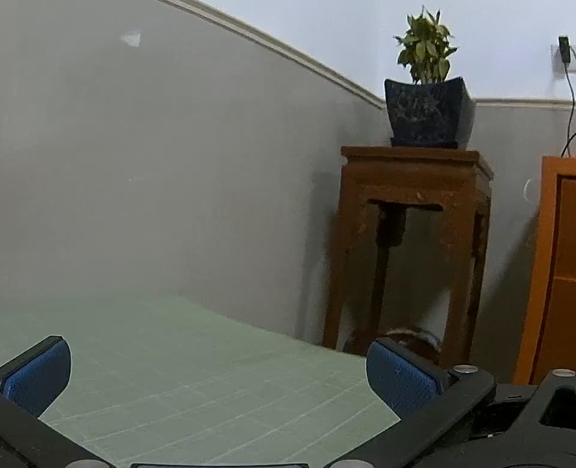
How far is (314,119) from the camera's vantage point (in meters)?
1.10

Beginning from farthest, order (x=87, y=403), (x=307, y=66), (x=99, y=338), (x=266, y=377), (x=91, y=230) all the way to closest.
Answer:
(x=307, y=66)
(x=91, y=230)
(x=99, y=338)
(x=266, y=377)
(x=87, y=403)

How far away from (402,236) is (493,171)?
33.0 cm

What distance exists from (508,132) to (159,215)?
3.237 feet

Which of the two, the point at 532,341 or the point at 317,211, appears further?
the point at 317,211

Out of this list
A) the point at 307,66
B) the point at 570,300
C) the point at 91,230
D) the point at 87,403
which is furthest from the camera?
the point at 307,66

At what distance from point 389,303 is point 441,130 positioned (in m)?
0.57

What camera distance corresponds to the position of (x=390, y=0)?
135.2 cm

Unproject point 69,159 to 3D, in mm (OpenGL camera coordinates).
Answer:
(-319, 110, -606)

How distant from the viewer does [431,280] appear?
4.247 feet

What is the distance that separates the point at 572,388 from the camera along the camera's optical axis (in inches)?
3.06

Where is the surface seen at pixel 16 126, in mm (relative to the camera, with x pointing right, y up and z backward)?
(-370, 150, -531)

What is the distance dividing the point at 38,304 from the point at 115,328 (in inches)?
5.68

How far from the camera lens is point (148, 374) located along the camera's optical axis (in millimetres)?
414

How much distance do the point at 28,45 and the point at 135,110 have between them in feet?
0.69

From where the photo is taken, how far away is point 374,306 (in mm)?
1283

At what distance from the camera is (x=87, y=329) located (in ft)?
1.71

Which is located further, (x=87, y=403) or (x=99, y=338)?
(x=99, y=338)

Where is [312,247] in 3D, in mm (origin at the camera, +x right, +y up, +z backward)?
(63, -32, -1138)

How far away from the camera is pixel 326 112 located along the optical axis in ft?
3.76

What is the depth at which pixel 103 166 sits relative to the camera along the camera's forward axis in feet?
2.14

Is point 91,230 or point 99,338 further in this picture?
point 91,230

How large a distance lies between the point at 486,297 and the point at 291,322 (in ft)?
1.84
